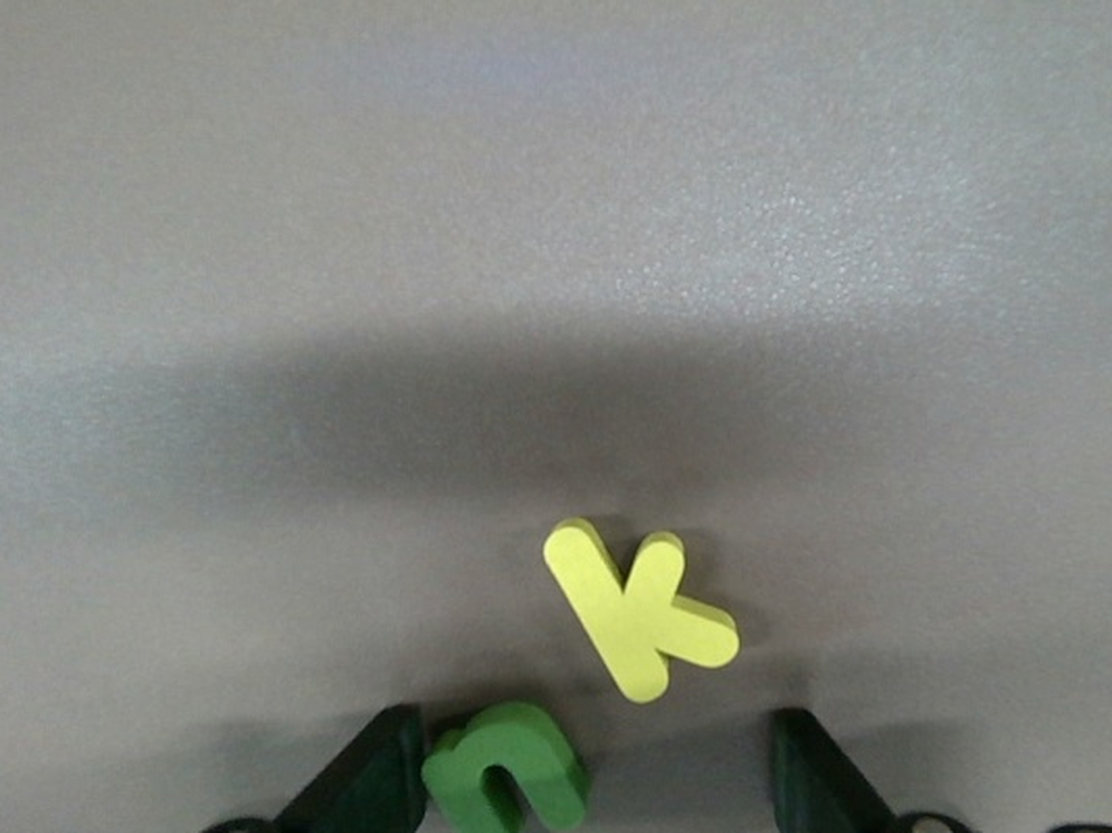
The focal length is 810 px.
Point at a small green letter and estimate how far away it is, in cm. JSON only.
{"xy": [513, 738], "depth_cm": 13.7}
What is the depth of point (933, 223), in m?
0.133
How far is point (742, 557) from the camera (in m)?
0.140
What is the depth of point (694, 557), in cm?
14.0
